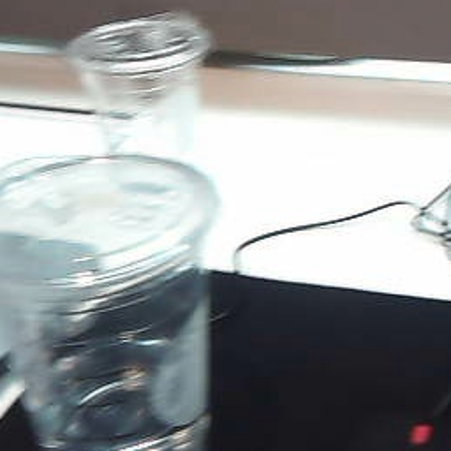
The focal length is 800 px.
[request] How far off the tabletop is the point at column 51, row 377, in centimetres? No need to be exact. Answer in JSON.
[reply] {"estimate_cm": 8}
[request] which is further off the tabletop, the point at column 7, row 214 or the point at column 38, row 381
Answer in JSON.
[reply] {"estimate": "point at column 7, row 214"}
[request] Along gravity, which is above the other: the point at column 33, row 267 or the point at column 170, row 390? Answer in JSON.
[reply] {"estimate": "point at column 33, row 267"}
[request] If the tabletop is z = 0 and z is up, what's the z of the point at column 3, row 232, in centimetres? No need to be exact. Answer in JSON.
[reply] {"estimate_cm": 12}
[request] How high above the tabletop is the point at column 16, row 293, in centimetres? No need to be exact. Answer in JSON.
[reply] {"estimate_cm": 12}
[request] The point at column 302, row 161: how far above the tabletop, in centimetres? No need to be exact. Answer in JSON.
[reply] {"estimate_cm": 0}
